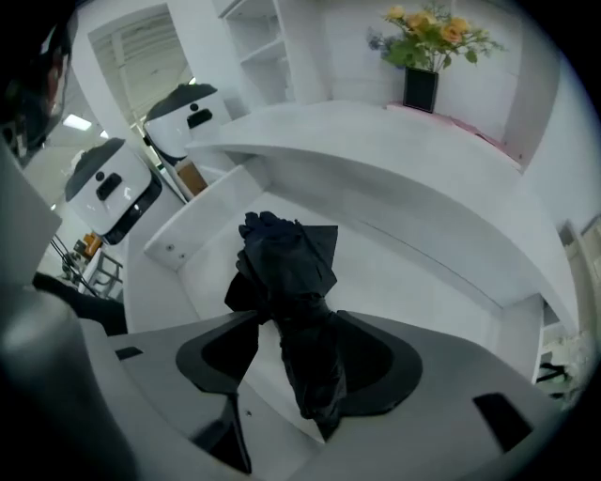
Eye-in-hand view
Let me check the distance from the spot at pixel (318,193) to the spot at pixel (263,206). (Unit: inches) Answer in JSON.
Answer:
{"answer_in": 4.8}
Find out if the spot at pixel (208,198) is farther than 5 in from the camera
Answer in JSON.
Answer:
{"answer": true}
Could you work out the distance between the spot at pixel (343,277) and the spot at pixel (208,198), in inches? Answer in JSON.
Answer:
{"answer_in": 10.4}
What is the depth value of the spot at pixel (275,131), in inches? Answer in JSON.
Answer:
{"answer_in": 8.6}
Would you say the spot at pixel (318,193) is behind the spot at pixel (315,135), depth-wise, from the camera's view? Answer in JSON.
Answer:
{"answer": true}
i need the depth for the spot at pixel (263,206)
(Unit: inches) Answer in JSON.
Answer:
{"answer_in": 11.6}
